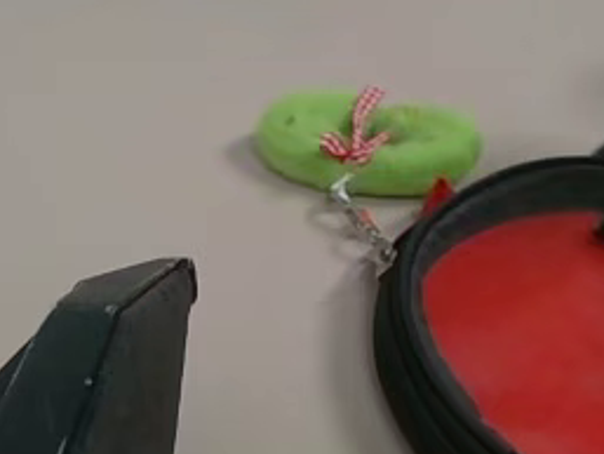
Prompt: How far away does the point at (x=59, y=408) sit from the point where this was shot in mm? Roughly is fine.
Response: The depth is 68 mm.

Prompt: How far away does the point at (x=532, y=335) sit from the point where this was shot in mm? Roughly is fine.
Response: The depth is 254 mm.

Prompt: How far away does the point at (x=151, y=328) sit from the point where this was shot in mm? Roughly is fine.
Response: The depth is 85 mm.

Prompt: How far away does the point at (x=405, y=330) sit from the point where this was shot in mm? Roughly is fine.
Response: The depth is 246 mm.

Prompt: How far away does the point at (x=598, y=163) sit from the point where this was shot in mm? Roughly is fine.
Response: The depth is 316 mm.

